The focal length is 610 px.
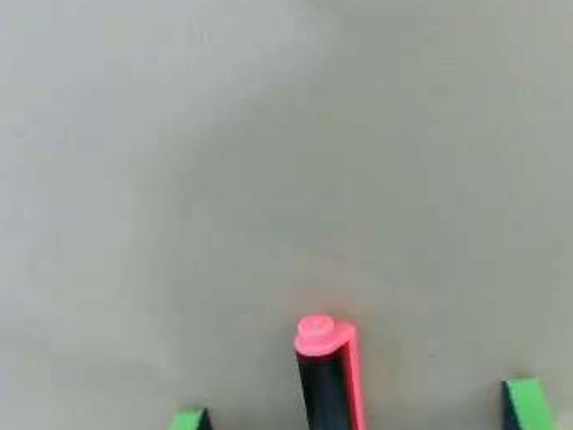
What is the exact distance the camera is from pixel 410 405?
14.5 cm

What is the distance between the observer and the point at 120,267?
0.452 ft

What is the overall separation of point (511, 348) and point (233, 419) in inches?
2.84

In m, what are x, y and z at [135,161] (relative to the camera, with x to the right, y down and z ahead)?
(-0.032, -0.012, 0.128)

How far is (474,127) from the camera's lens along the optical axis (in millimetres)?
119

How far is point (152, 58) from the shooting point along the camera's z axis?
120 mm

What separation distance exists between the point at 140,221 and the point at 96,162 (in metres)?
0.016

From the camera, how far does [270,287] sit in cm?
13.6

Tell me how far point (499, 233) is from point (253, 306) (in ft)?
0.188

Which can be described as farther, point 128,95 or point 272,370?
point 272,370

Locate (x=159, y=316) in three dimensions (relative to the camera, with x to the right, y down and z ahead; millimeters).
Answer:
(-30, 24, 141)

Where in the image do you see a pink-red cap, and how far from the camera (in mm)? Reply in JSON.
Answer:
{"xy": [317, 334], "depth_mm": 129}

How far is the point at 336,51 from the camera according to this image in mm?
116

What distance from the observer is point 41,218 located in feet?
0.443

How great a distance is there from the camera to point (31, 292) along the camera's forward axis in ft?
0.468

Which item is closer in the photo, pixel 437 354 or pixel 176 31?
pixel 176 31
